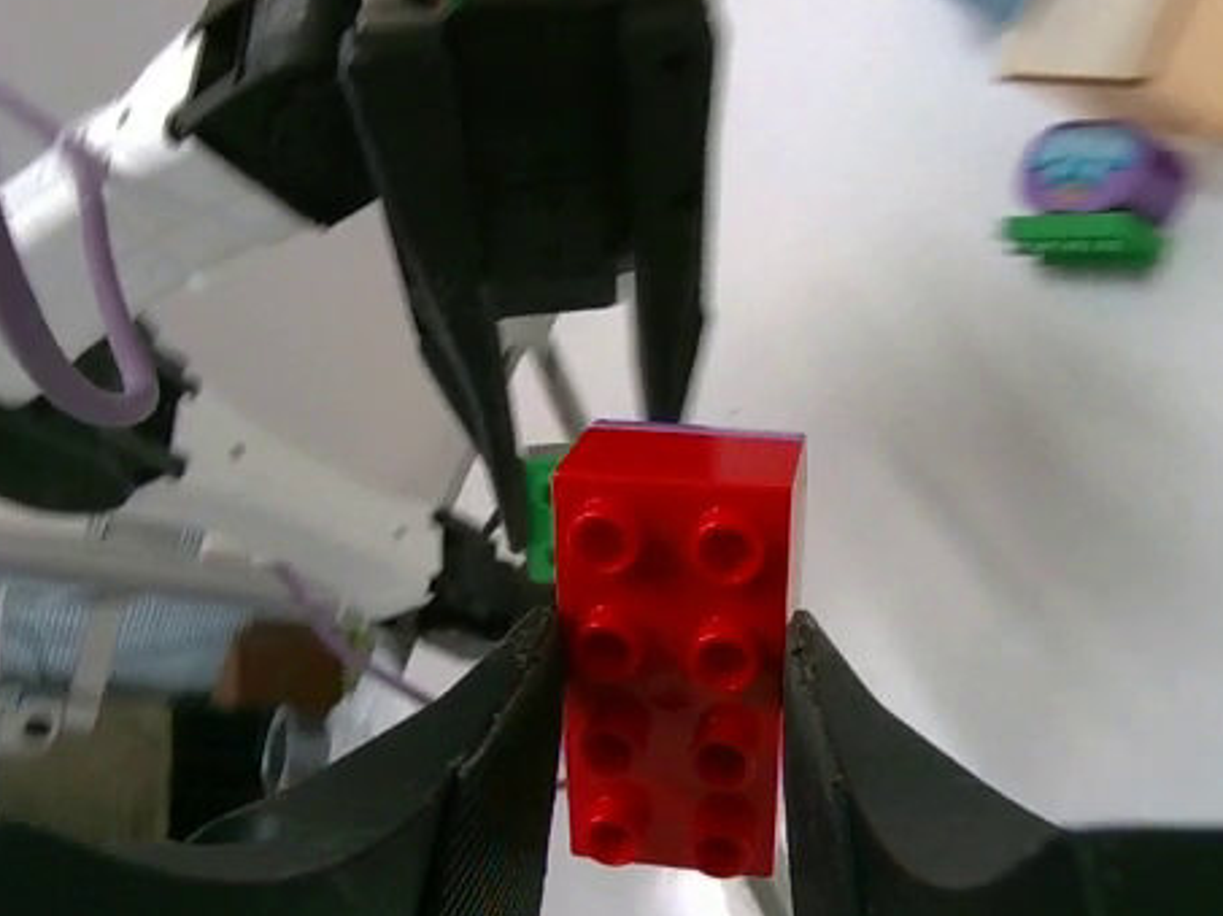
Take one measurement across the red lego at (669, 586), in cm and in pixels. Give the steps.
Actual span ≈ 6.4 cm
Opposite edges: (649, 863), (682, 427)
Apparent span = √((682 − 649)² + (863 − 427)²) = 437 px
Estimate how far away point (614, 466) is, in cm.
13.9
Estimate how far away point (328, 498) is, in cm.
59.7
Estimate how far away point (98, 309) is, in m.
0.39
